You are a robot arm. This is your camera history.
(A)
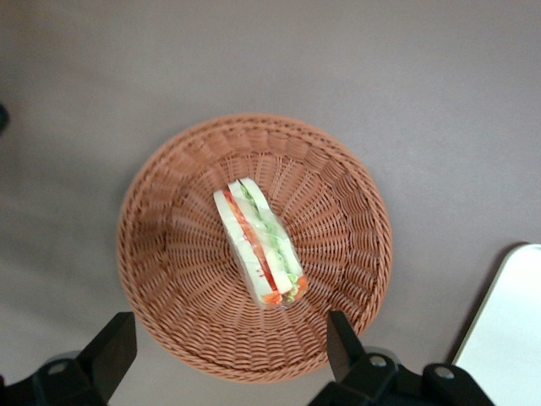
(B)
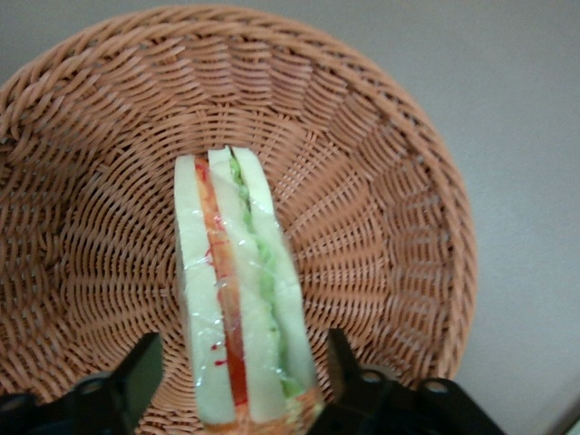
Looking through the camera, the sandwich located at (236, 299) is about 5.4 inches away.
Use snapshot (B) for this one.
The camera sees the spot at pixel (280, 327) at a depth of 5.3 inches.
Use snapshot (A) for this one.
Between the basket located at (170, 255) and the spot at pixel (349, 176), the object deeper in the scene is the basket located at (170, 255).
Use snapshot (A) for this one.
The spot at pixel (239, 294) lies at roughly 15.5 inches from the camera.
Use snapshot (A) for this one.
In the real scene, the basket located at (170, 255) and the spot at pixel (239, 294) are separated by 3.8 inches, point to point.
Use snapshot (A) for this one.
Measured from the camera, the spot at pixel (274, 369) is 14.5 inches away.
